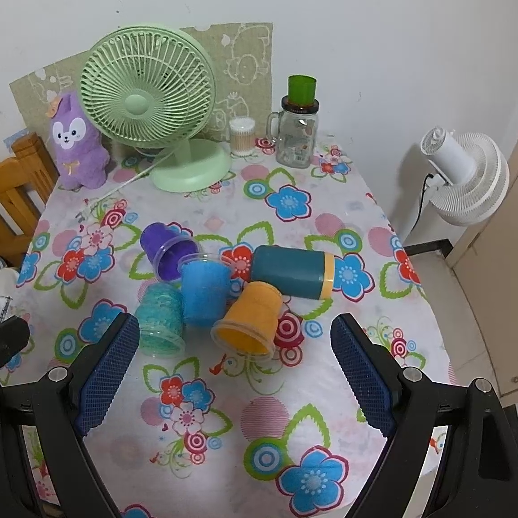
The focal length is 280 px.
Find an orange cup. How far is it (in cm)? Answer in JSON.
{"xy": [250, 317], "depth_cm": 29.5}
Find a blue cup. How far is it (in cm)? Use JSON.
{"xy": [204, 290], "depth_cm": 33.2}
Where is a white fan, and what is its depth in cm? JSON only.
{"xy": [461, 178], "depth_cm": 53.7}
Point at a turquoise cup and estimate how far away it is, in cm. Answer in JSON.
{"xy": [160, 317], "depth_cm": 30.4}
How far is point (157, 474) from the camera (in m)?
0.235
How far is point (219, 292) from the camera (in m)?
0.338
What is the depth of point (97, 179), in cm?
54.9
